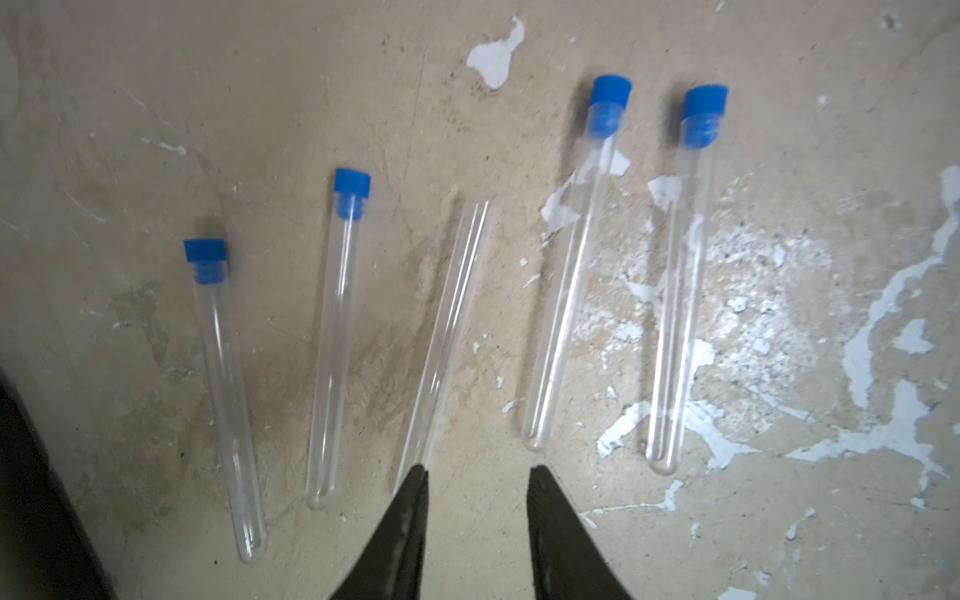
The blue stopper near (205,248) lies ahead of the gripper tips, along the gripper axis, by 0.09 meters.
The lateral shift required before the jaws line up with the test tube near (588,188) is 0.05 meters right.
Aiming the tool tip at the blue stopper near (205,248) without moving forward requires 0.13 meters left and 0.03 meters up.
Measured along the approach axis, the fingertips are short of the test tube near (588,188) by 0.10 meters.
From the wrist cam's viewpoint, getting the tool on the test tube near (588,188) means going up.
